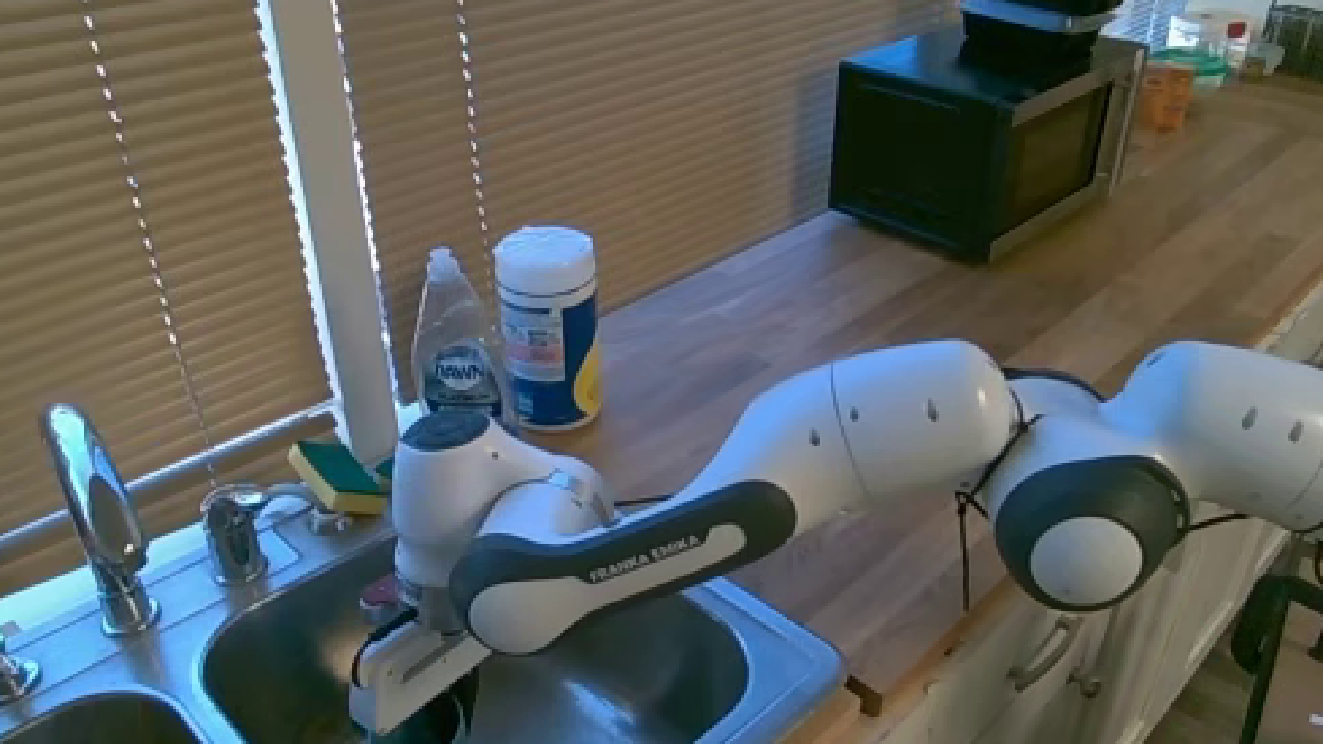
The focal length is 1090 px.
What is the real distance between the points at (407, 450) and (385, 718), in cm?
23.1
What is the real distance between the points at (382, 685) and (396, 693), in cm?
2.3
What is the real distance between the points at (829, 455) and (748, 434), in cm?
5.9
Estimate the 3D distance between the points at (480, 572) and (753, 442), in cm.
21.5
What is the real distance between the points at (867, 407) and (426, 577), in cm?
38.3
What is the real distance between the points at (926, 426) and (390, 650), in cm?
46.3
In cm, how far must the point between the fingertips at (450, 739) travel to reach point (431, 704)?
5.8
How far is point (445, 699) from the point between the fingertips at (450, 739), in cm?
7.4
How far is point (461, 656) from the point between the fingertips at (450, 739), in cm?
11.8
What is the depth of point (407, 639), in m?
0.896
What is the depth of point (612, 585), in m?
0.767
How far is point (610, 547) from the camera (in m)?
0.758
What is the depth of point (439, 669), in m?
0.938
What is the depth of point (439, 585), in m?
0.888
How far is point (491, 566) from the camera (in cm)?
77.2
